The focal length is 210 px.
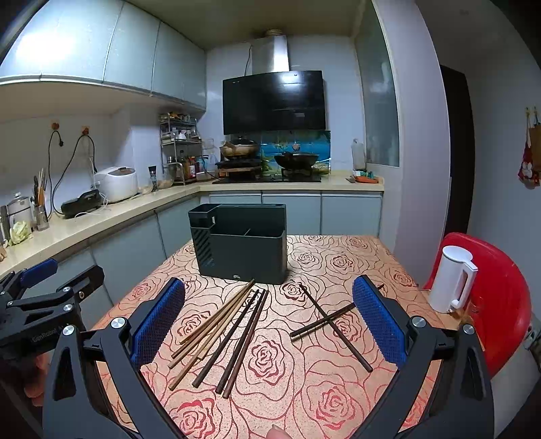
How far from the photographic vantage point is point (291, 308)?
36.2 centimetres

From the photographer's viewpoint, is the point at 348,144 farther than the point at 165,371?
Yes

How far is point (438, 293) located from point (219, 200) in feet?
4.317

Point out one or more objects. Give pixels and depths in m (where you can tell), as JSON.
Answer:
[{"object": "dark grey utensil holder", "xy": [242, 248], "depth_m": 0.431}, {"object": "white kettle", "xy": [453, 279]}, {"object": "red chair", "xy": [504, 304]}, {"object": "worktop", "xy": [338, 260], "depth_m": 0.525}]

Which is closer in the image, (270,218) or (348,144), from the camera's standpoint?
(270,218)

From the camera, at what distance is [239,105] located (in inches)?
60.37

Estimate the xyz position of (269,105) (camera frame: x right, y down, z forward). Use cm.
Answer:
(0.9, -93.3, 149.2)

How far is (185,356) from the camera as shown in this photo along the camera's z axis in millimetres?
250

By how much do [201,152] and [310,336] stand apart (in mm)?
1882

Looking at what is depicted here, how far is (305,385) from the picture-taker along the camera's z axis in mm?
204

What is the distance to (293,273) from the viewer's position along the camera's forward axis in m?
0.485

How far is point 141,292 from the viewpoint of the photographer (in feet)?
1.309

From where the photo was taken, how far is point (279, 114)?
150.5 cm

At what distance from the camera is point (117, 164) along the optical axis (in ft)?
3.888

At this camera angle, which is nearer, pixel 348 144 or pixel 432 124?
pixel 432 124

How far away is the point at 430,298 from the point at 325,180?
3.162ft

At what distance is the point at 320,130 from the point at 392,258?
1283mm

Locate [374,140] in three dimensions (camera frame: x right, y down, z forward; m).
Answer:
(0.753, -0.579, 1.268)
